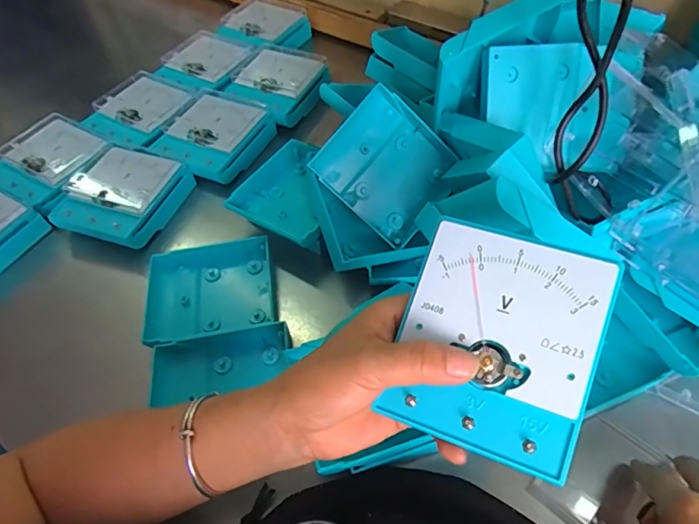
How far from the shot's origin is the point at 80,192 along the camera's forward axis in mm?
503

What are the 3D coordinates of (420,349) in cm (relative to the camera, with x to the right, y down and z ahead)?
(3.5, 4.3, 22.3)

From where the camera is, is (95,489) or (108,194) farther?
(108,194)

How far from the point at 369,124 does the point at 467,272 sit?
22.6 centimetres

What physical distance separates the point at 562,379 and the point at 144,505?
0.838ft

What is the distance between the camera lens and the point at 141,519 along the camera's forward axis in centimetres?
28.9

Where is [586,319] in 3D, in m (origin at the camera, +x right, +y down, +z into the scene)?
(0.117, 0.028, 0.224)

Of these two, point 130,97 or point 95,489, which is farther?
point 130,97

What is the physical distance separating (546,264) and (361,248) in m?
0.219

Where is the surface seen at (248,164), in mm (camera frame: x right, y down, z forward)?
(-119, -114, 562)

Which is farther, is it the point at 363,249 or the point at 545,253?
the point at 363,249

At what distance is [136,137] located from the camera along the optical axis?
0.571m

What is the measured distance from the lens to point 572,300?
228 millimetres

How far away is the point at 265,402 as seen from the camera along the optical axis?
0.249 meters

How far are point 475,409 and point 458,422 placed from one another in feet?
0.036

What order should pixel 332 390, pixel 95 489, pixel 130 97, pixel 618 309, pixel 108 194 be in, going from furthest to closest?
pixel 130 97 → pixel 108 194 → pixel 618 309 → pixel 95 489 → pixel 332 390

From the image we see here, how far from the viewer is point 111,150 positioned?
1.754 feet

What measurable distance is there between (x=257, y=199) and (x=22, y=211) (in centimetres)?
23.7

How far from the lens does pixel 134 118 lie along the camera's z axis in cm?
58.1

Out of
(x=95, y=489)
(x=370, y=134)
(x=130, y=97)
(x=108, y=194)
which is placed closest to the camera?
(x=95, y=489)

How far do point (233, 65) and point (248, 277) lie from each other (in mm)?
323

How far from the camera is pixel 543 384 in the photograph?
22.0 cm

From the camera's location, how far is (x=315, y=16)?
0.715m
